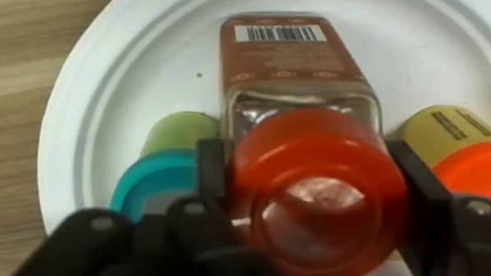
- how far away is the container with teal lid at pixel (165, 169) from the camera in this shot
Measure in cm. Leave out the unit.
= 20.1
